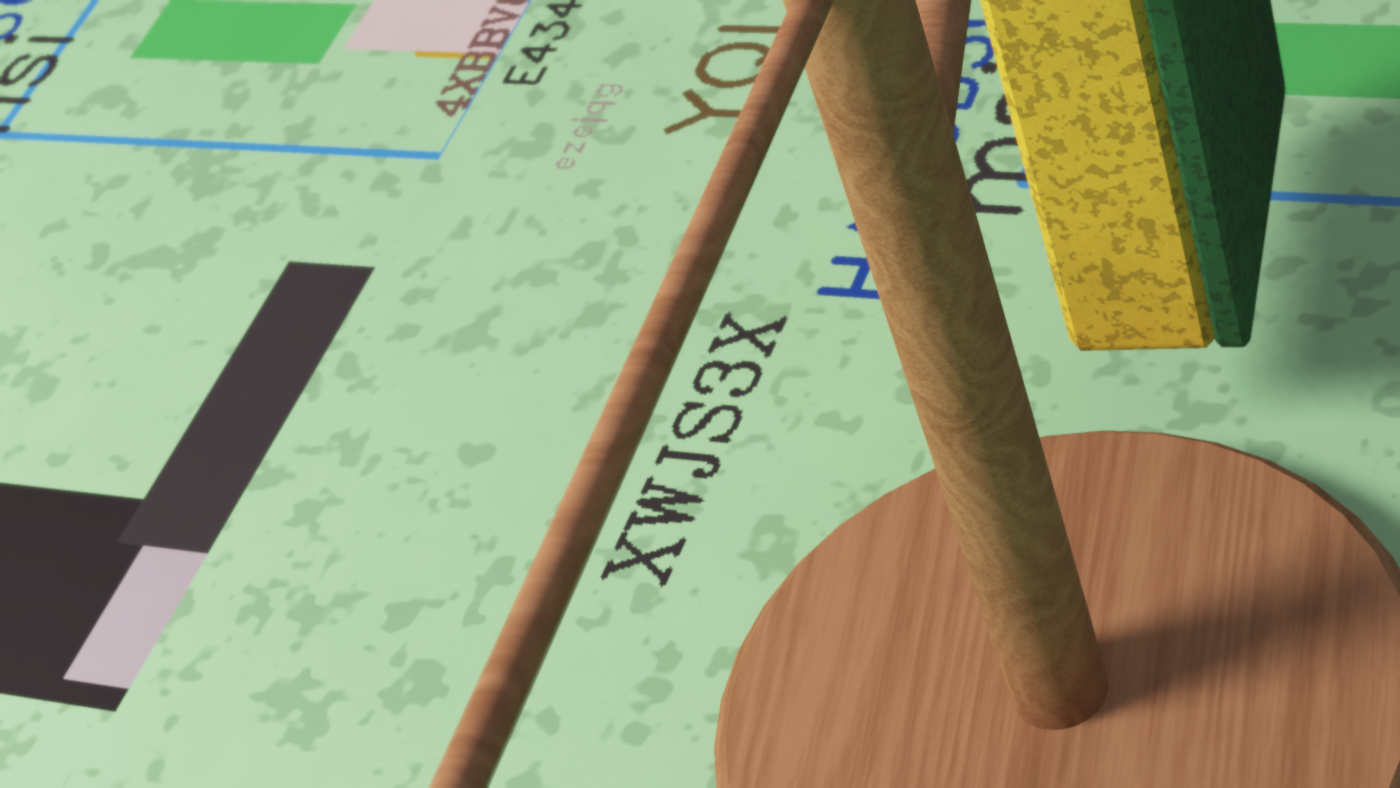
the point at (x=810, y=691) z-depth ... 50.9 cm.
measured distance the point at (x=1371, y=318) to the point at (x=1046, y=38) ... 12.0 cm.
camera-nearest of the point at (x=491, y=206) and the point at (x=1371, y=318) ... The point at (x=1371, y=318).
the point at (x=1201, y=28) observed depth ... 47.6 cm.
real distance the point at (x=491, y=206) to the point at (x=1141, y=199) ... 20.4 cm.
